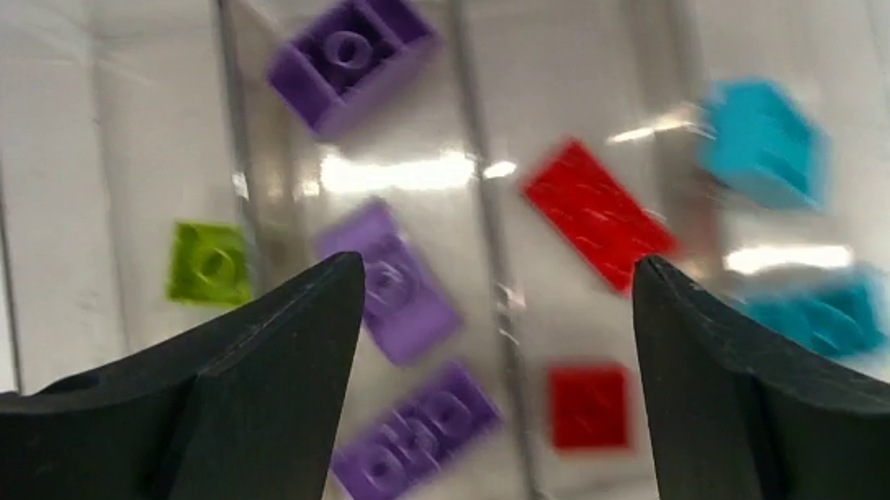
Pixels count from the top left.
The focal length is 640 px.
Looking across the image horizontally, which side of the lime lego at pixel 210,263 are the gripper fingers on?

Right.

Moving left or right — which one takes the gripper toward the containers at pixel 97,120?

Left.

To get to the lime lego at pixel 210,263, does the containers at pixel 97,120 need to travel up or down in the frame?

Down.

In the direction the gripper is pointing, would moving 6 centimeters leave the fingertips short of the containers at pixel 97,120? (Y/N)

Y.

